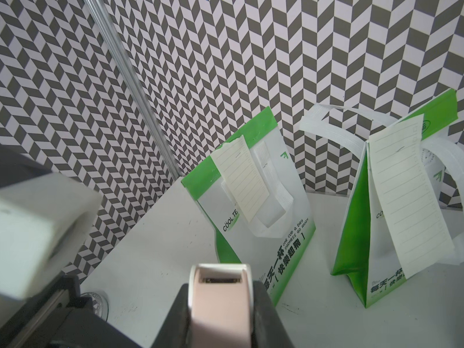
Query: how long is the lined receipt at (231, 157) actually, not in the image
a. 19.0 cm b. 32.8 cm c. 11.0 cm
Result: c
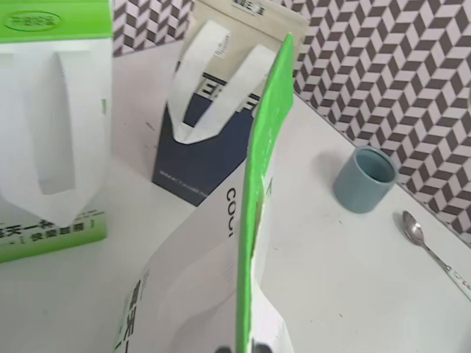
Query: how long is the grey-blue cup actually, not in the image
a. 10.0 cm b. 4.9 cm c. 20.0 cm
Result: a
